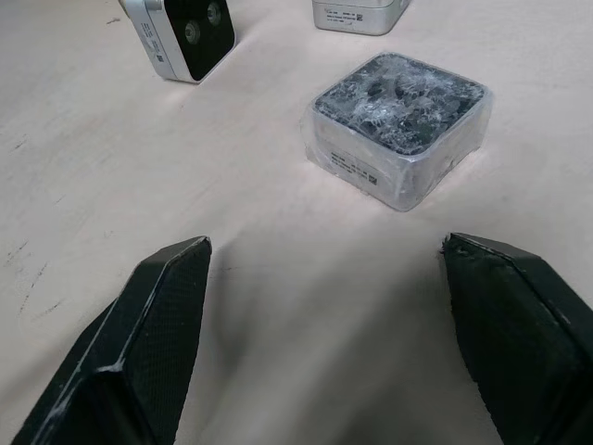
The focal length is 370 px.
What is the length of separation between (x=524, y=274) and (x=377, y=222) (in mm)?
53

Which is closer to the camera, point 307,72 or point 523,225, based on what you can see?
point 523,225

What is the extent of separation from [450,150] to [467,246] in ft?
0.12

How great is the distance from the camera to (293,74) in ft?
0.56

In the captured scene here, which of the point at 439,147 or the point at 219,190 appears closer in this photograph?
the point at 439,147

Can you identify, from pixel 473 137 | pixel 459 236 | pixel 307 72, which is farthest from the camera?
pixel 307 72

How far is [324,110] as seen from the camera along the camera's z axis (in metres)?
0.12

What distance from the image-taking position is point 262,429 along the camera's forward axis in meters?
0.09

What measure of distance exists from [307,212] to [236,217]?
0.079 ft

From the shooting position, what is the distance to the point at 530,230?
0.353ft

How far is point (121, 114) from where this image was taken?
0.17 meters

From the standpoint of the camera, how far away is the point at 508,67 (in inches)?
6.01

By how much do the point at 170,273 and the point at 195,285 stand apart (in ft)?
0.05

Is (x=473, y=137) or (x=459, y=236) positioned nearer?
(x=459, y=236)

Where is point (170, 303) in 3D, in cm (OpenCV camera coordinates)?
(-2.3, 1.6, 7.1)

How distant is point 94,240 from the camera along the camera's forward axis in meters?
0.13

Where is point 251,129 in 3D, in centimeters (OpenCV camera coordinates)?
(-1.6, -3.8, 15.3)

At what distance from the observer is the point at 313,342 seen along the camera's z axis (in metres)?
0.10

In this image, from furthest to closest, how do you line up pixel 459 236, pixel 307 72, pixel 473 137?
pixel 307 72, pixel 473 137, pixel 459 236

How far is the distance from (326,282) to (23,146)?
0.16 m

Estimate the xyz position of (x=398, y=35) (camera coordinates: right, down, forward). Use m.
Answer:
(0.053, -0.090, 0.179)

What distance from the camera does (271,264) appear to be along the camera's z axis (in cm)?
11.3
